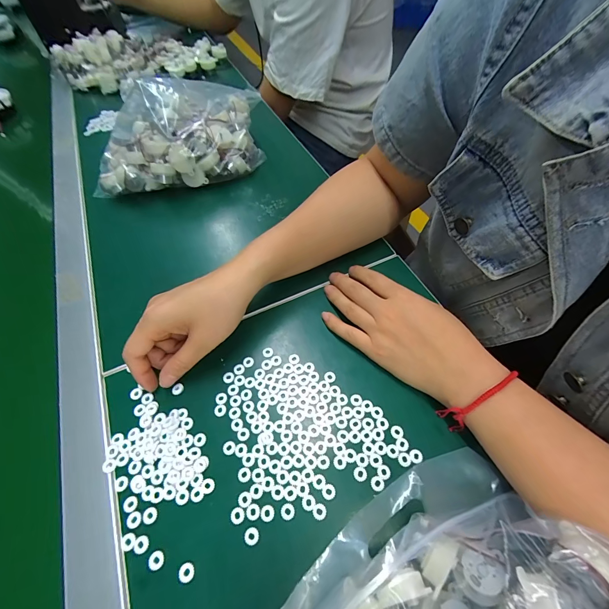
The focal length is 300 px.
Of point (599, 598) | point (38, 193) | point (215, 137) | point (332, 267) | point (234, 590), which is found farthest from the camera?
point (38, 193)

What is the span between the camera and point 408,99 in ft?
0.88

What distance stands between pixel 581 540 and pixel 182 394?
1.002 ft

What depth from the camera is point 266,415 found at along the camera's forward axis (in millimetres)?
274

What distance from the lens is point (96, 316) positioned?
0.34 metres

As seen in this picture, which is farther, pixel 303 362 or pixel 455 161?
pixel 303 362

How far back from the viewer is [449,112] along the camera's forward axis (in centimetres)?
24.4

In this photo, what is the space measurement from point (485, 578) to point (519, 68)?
32.0 cm

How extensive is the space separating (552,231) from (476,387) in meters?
0.12

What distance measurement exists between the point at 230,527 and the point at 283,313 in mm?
195

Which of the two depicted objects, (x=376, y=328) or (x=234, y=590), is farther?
(x=376, y=328)

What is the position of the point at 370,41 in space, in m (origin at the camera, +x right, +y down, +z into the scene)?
(0.141, -0.564, 0.649)

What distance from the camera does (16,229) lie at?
137.4 centimetres

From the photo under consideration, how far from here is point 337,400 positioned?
0.28 meters

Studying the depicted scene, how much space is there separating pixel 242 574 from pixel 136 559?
7.9 centimetres

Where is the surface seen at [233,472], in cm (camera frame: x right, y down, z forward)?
(-5.9, 13.9, 25.1)

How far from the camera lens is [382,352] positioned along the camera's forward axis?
28.3cm

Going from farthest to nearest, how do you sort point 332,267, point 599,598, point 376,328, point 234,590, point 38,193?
1. point 38,193
2. point 332,267
3. point 376,328
4. point 234,590
5. point 599,598

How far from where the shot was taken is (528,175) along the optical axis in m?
0.20

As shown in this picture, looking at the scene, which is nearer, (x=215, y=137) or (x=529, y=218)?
(x=529, y=218)

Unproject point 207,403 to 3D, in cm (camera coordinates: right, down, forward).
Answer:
(-9.1, 9.3, 28.3)

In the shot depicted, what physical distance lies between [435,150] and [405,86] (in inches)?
2.41

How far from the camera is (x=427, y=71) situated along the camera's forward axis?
0.24 meters
